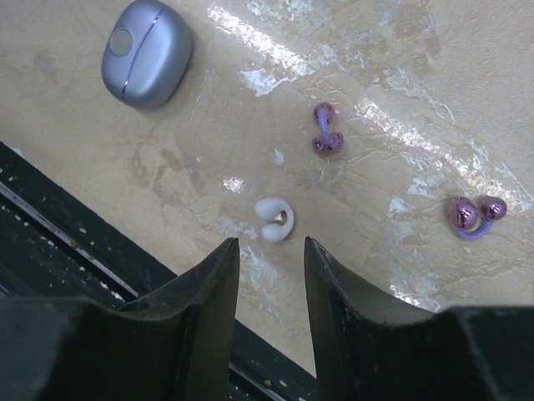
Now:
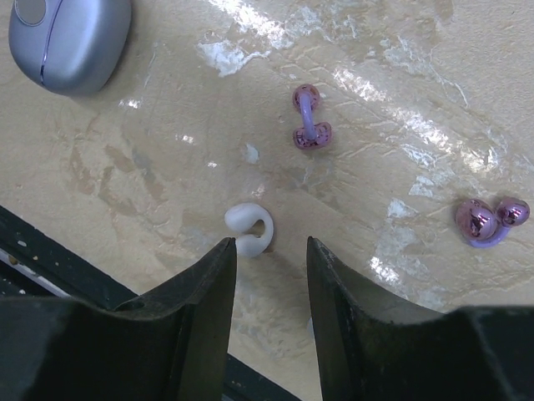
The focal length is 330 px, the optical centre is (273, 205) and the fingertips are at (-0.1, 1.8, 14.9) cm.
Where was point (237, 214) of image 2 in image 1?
[264, 206]
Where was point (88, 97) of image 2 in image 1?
[151, 110]
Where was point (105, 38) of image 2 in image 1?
[172, 65]
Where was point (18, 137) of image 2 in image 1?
[93, 141]
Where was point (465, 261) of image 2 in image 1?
[456, 252]
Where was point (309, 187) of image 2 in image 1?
[324, 185]
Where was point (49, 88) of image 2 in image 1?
[126, 103]
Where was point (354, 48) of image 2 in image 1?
[362, 75]
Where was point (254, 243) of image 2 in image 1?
[277, 231]
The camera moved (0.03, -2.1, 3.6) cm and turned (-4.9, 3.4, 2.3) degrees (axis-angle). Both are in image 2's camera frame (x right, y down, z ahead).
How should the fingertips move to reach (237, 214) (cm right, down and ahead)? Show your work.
In image 1: (264, 206)
Lens distortion: small
Without the rotation = (264, 206) rotated by (4.9, -3.4, -2.3) degrees = (244, 178)
Shift in y = 178 - 214 = -36 px
Pixels from centre = 178 - 205 = -27 px
Depth = (focal length * move down - pixels from centre * move ahead) / shift = (330 * (-2.1) - (-27) * 3.6) / (-36) = (-693 - (-97.2)) / (-36) = -595.8 / (-36) = 16.5 cm
Right of the camera = (x - centre x) * depth / focal length = (237 - 273) * 16.5 / 330 = -1.8 cm
Down from the camera = (y - centre y) * depth / focal length = (214 - 205) * 16.5 / 330 = 0.5 cm
Offset = (right, down, depth) - fingertips = (-1.8, 0.5, 16.5) - (-0.1, 1.8, 14.9) = (-1.7, -1.3, 1.6) cm
Between the fingers? no
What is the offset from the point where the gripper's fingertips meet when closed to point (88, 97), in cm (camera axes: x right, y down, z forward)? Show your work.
In image 1: (151, 110)
Lens distortion: small
Without the rotation = (151, 110) rotated by (4.9, -3.4, -2.3) degrees = (120, 81)
Shift in x = 120 - 88 = 32 px
Pixels from centre = 120 - 273 = -153 px
Depth = (focal length * move right - pixels from centre * move ahead) / shift = (330 * 0.03 - (-153) * 3.6) / 32 = (9.9 - (-550.8)) / 32 = 560.7 / 32 = 17.5 cm
Right of the camera ~ -10.0 cm
Down from the camera ~ -5.8 cm
Offset = (right, down, depth) - fingertips = (-10.0, -5.8, 17.5) - (-0.1, 1.8, 14.9) = (-9.9, -7.6, 2.6) cm
Between the fingers? no
